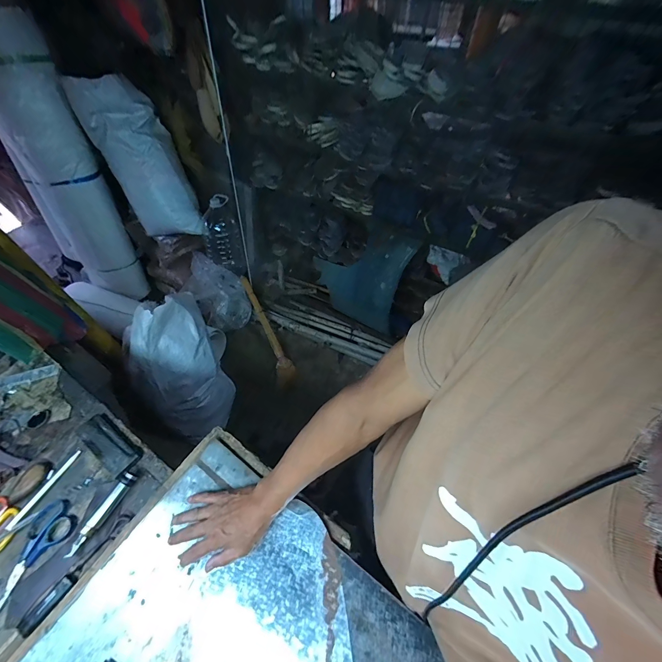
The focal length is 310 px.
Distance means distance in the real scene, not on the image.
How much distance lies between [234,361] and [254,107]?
1.251 meters

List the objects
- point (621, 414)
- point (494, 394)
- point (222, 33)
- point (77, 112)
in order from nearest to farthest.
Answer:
point (621, 414)
point (494, 394)
point (222, 33)
point (77, 112)

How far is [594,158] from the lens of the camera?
916 millimetres

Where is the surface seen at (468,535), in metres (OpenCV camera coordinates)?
(0.122, 0.182, 0.277)

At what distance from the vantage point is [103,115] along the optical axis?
1409 millimetres

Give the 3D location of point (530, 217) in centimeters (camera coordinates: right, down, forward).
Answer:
(69.6, -39.5, 108.6)

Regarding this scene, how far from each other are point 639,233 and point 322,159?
50.18 inches

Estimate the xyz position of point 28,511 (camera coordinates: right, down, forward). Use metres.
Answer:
(-0.545, 0.324, 0.561)

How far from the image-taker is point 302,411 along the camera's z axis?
5.180 feet

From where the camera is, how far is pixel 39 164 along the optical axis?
1410 mm

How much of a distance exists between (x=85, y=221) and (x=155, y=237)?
32.9 centimetres

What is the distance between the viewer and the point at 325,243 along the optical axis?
1.609 meters

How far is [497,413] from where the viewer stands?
9.07 inches

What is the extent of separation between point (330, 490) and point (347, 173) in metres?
1.156

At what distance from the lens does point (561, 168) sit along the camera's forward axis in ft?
3.116

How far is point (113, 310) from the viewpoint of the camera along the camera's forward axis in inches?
66.83

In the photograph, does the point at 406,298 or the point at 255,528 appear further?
the point at 406,298

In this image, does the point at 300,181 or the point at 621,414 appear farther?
the point at 300,181

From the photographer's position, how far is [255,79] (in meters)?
1.150

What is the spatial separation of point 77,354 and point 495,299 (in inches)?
56.27

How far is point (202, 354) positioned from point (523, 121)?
133.1 cm

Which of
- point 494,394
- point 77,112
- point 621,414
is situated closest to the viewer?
point 621,414

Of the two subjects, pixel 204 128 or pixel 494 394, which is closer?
pixel 494 394
